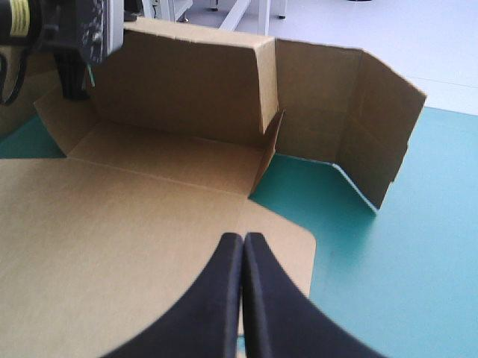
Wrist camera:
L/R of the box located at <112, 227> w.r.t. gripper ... Left.
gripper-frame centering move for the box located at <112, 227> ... 0.151 m to the left, 0.155 m down.
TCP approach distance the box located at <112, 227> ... 0.280 m.
